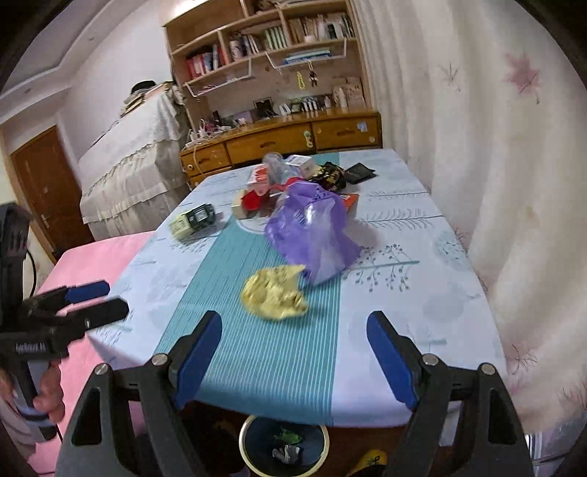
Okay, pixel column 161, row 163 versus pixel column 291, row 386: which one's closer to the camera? pixel column 291, row 386
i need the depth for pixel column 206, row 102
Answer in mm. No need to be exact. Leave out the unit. 1306
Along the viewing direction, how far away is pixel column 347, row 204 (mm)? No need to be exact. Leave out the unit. 372
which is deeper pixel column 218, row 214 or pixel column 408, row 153 pixel column 408, row 153
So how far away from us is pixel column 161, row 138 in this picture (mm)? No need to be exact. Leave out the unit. 1153
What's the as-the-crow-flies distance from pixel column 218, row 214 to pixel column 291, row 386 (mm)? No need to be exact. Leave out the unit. 402
